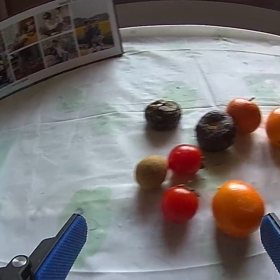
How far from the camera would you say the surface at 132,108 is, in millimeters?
243 mm
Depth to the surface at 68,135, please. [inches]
8.8 in
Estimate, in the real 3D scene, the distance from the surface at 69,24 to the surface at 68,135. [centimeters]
23.9 cm
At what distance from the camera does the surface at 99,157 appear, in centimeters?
19.2 cm
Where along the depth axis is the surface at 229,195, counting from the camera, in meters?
0.125 m
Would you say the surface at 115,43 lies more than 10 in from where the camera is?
yes
